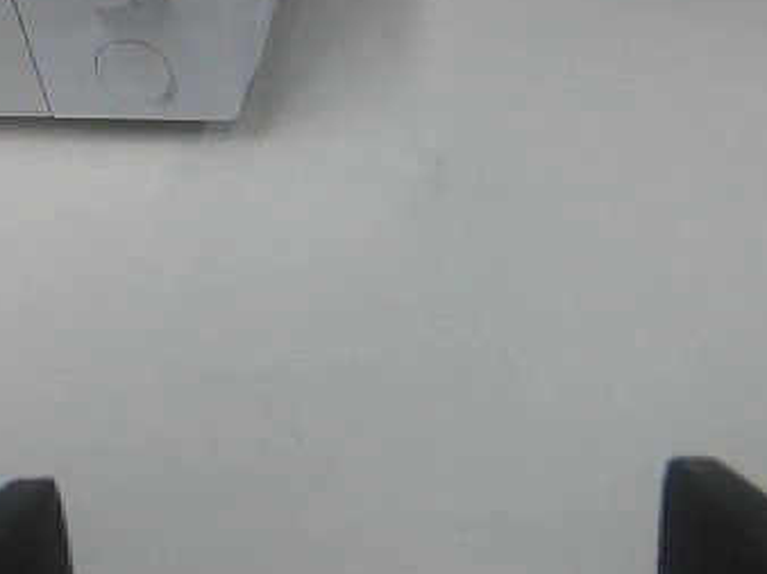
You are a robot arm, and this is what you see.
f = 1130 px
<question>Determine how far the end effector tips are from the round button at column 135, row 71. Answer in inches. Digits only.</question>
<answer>16.8</answer>
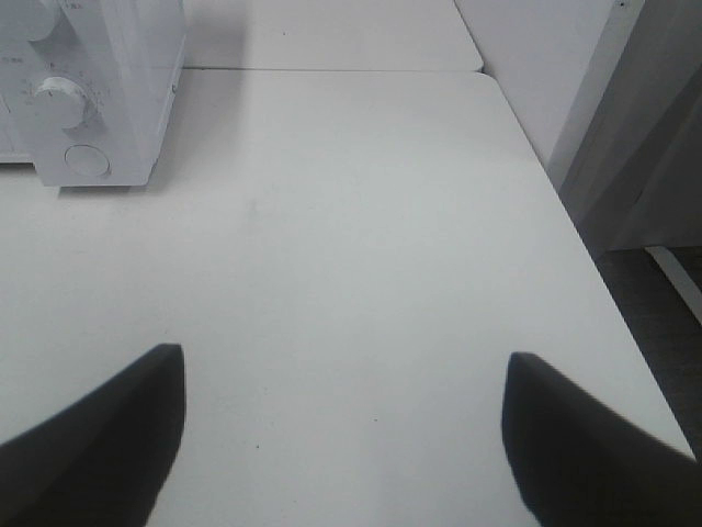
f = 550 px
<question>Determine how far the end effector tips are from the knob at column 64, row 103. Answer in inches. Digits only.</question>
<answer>15.8</answer>
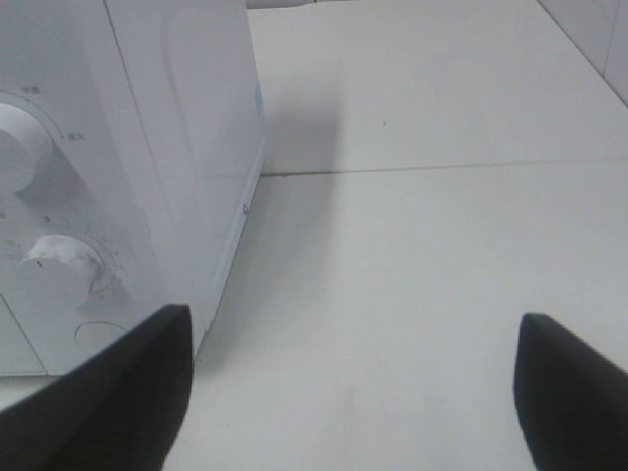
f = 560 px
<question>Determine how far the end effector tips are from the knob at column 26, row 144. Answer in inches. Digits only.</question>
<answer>7.8</answer>
